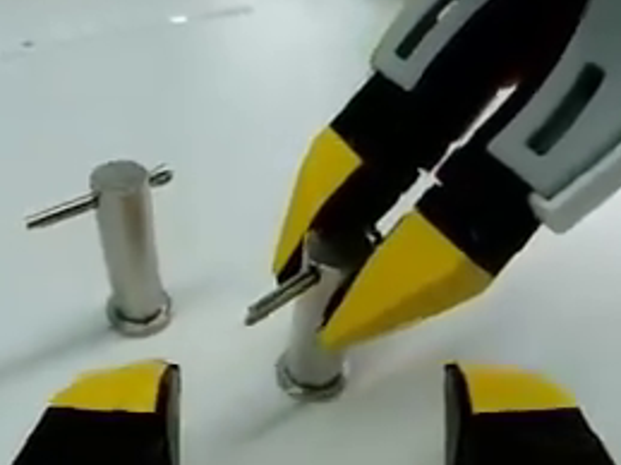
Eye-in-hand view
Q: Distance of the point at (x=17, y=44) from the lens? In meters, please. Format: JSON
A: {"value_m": 0.392}
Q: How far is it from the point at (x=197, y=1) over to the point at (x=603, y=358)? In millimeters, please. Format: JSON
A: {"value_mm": 547}
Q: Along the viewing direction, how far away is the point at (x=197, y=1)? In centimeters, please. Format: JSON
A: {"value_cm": 54.4}
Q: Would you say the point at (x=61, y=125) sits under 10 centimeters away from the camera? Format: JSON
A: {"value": false}
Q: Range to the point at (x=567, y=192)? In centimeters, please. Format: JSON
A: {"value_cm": 10.7}
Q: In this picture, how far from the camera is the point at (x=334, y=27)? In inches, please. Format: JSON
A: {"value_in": 20.1}
